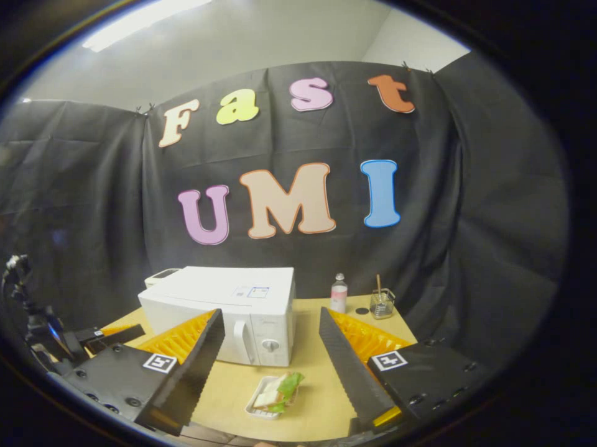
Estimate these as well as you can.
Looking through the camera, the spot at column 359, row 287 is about 0.800 meters away.
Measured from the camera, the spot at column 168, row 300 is 0.395 meters away.
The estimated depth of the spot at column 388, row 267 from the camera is 0.774 meters.
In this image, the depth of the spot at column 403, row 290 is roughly 0.786 meters.
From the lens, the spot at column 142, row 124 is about 0.808 meters away.
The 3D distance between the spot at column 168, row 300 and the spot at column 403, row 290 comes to 0.917 meters.
